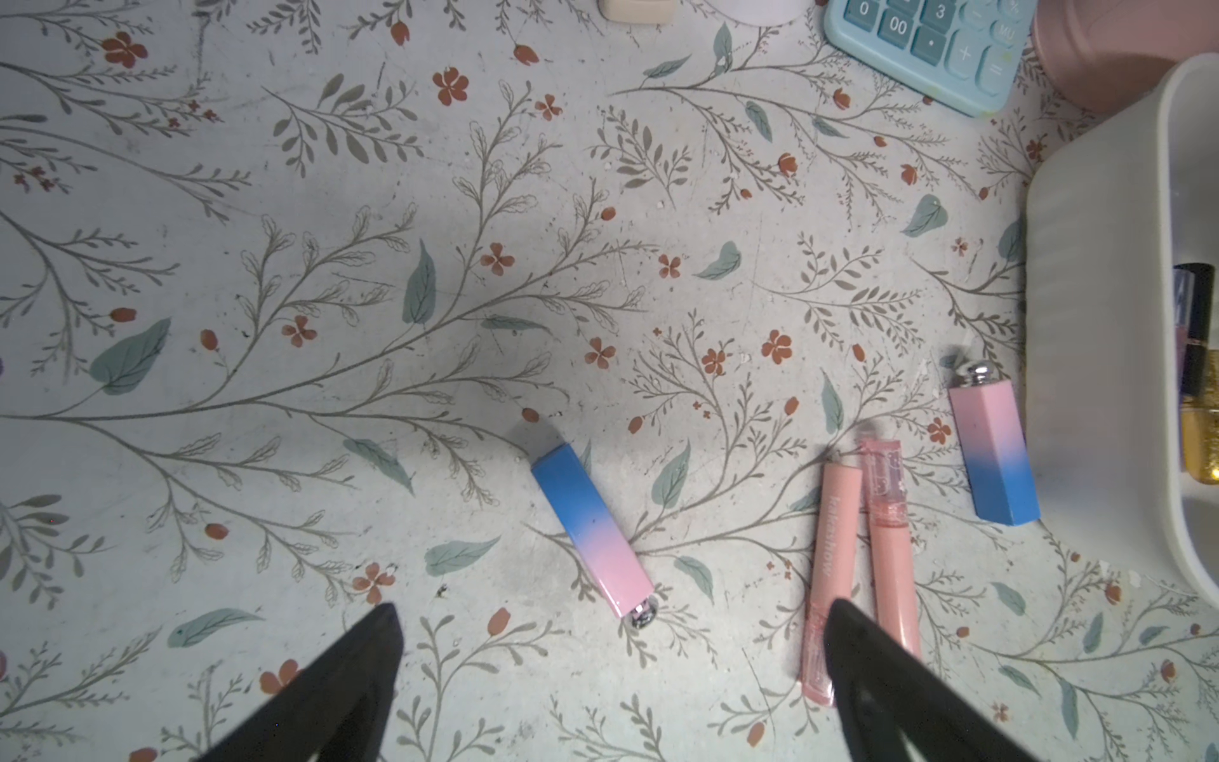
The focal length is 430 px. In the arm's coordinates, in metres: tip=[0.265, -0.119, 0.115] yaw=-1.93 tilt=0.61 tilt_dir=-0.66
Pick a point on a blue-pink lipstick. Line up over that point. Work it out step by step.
Blue-pink lipstick: pixel (592, 531)
Spot straight below the gripper: (568, 538)
Offset right in the picture ~ 0.009 m
Offset up in the picture ~ 0.001 m
Picture right, in the arm's axes = (cos(yaw), sin(yaw)) = (cos(-1.93), sin(-1.93)) = (-0.352, -0.936)
Picture up, in the arm's axes = (-sin(yaw), cos(yaw)) = (0.936, -0.352)
Move = offset right * picture right + offset up * picture up = 0.009 * (-0.352, -0.936) + 0.001 * (0.936, -0.352) = (-0.002, -0.009) m
Goal = tip + move = (0.265, -0.119) + (-0.002, -0.009) = (0.263, -0.128) m
Distance to move = sqrt((-0.002)**2 + (-0.009)**2) = 0.009 m
Lined up before moving (within 0.02 m)? 0.009 < 0.02, so yes
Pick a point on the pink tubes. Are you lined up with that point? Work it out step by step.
Pink tubes: pixel (836, 547)
Spot straight below the gripper: (568, 538)
Offset right in the picture ~ 0.127 m
Offset up in the picture ~ -0.011 m
Picture right, in the arm's axes = (cos(yaw), sin(yaw)) = (cos(-1.93), sin(-1.93)) = (-0.352, -0.936)
Picture up, in the arm's axes = (-sin(yaw), cos(yaw)) = (0.936, -0.352)
Move = offset right * picture right + offset up * picture up = 0.127 * (-0.352, -0.936) + (-0.011) * (0.936, -0.352) = (-0.055, -0.115) m
Goal = tip + move = (0.265, -0.119) + (-0.055, -0.115) = (0.210, -0.234) m
Distance to move = sqrt((-0.055)**2 + (-0.115)**2) = 0.127 m
Lined up (within 0.02 m)? 0.127 >= 0.02, so no
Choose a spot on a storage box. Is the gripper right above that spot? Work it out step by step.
Storage box: pixel (1109, 331)
Spot straight below the gripper: (568, 538)
Offset right in the picture ~ 0.251 m
Offset up in the picture ~ 0.083 m
Picture right, in the arm's axes = (cos(yaw), sin(yaw)) = (cos(-1.93), sin(-1.93)) = (-0.352, -0.936)
Picture up, in the arm's axes = (-sin(yaw), cos(yaw)) = (0.936, -0.352)
Move = offset right * picture right + offset up * picture up = 0.251 * (-0.352, -0.936) + 0.083 * (0.936, -0.352) = (-0.011, -0.264) m
Goal = tip + move = (0.265, -0.119) + (-0.011, -0.264) = (0.254, -0.383) m
Distance to move = sqrt((-0.011)**2 + (-0.264)**2) = 0.264 m
Lined up (within 0.02 m)? 0.264 >= 0.02, so no
